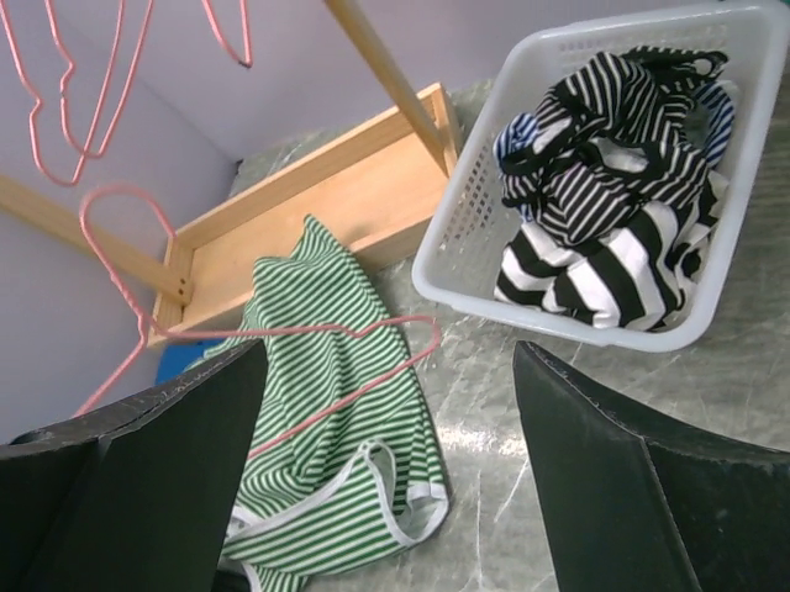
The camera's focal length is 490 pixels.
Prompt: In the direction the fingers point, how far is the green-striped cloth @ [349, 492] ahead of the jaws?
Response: 7.7 cm.

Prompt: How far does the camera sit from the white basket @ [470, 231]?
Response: 53.0 cm.

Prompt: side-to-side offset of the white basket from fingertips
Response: 7.5 cm to the right.

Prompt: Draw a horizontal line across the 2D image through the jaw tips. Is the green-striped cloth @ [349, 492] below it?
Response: Yes.

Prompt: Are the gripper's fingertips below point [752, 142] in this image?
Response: Yes.

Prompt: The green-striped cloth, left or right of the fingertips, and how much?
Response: 5.1 cm to the left.

